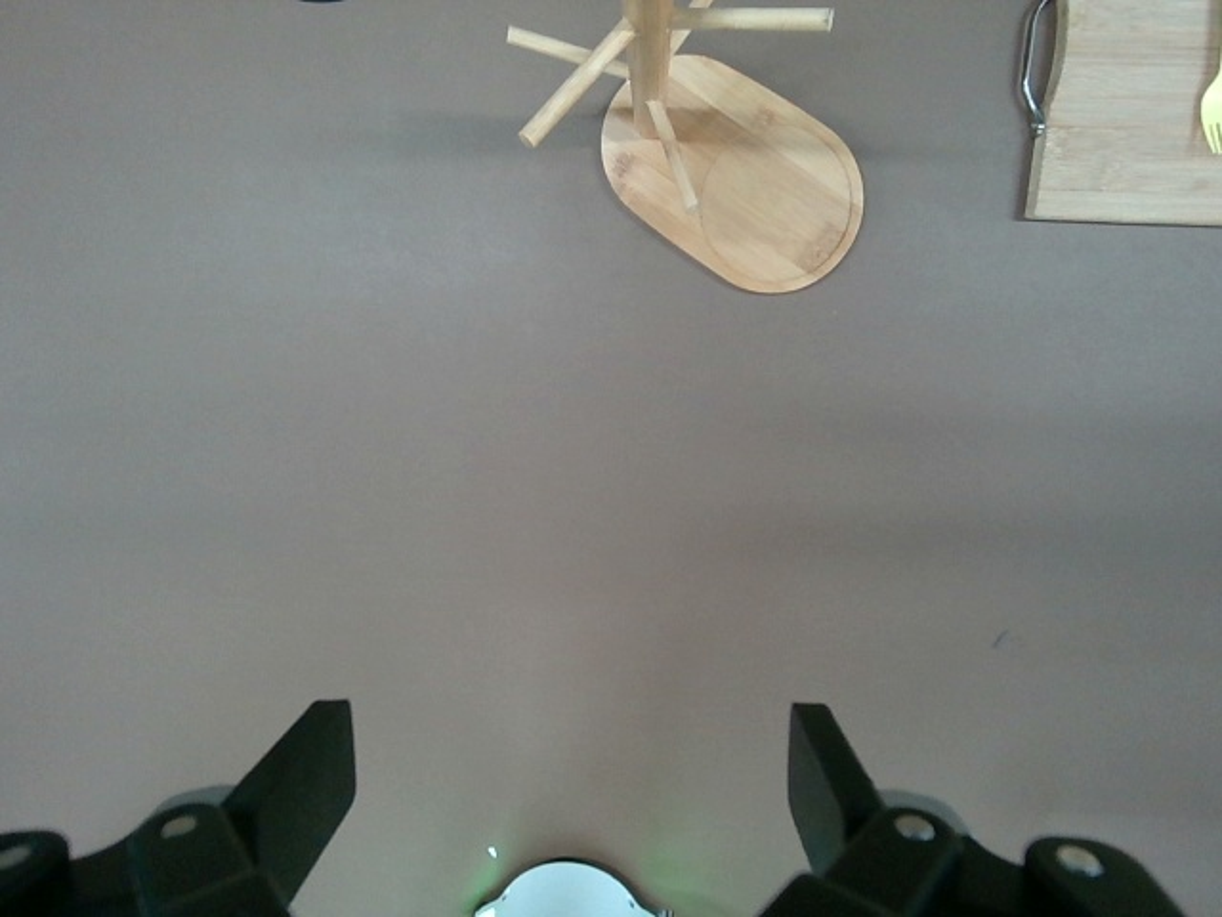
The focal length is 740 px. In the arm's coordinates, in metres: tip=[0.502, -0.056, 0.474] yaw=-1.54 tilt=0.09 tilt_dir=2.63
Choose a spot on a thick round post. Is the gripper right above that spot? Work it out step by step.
Thick round post: pixel (642, 81)
Where the gripper would land: (631, 446)
Error right in the picture ≈ 0.016 m
Error up in the picture ≈ 0.243 m
Picture right, in the arm's axes = (cos(yaw), sin(yaw)) = (cos(-1.54), sin(-1.54)) = (0.031, -1.000)
Picture up, in the arm's axes = (-sin(yaw), cos(yaw)) = (1.000, 0.031)
Move = error right × picture right + error up × picture up = 0.016 × (0.031, -1.000) + 0.243 × (1.000, 0.031) = (0.243, -0.008) m
New position = tip + move = (0.502, -0.056) + (0.243, -0.008) = (0.745, -0.064) m
Length of the move = √(0.243² + (-0.008)²) = 0.243 m
Lined up (within 0.02 m)? 0.243 ≥ 0.02, so no
